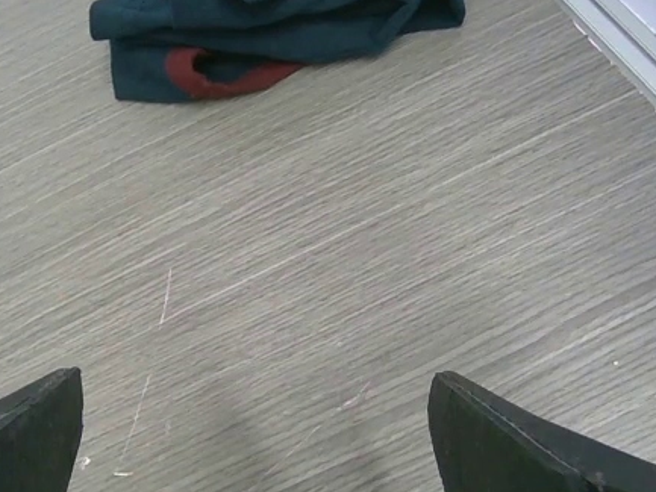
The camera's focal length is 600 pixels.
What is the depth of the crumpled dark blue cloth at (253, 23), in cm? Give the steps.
True size ≈ 18.5 cm
Opposite edges: (90, 23), (461, 23)
Size in pixels = 461 - 90 = 371 px
Distance = focal length * true size / size in pixels = 600 * 18.5 / 371 = 29.9 cm
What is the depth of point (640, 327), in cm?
22.9
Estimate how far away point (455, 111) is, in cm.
28.2
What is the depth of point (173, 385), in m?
0.258
